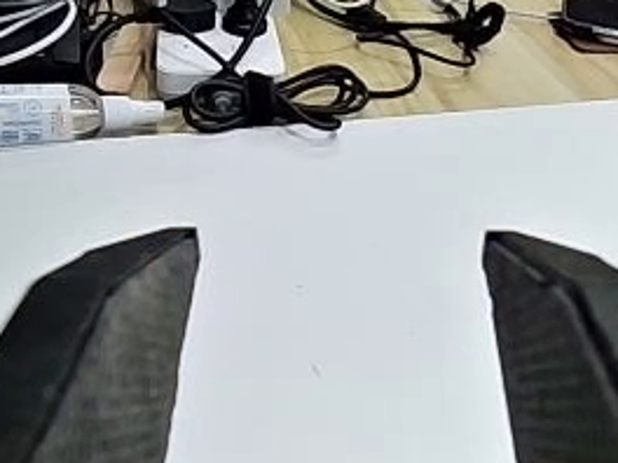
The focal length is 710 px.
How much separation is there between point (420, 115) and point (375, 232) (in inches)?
5.39

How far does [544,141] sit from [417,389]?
0.812ft

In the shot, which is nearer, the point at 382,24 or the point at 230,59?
the point at 230,59

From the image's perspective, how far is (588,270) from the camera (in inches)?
3.00

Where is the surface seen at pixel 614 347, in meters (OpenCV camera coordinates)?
(0.028, 0.011, 0.064)

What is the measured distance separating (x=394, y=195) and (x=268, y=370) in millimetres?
154

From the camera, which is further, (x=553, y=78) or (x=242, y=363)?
(x=553, y=78)

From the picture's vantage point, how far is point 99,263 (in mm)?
81

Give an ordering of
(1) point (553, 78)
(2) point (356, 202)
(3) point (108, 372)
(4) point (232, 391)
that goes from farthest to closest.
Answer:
(1) point (553, 78)
(2) point (356, 202)
(4) point (232, 391)
(3) point (108, 372)

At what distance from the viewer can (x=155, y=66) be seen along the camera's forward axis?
484mm

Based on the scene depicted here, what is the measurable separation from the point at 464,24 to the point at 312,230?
0.32 m

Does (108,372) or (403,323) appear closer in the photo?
(108,372)

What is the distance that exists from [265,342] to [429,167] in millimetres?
181

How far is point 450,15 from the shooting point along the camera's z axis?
2.149 feet

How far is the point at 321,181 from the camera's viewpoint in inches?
16.95

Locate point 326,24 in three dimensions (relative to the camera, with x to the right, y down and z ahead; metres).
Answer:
(0.016, -0.181, 0.618)

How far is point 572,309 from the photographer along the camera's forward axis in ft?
0.23

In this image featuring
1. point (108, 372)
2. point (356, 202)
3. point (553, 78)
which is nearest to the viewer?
point (108, 372)

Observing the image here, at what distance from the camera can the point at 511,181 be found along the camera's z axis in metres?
0.45

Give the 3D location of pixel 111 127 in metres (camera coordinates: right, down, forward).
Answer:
(-0.122, -0.064, 0.444)

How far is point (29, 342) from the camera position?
6.7 centimetres

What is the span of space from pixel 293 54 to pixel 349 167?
167 mm

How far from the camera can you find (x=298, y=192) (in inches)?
16.55
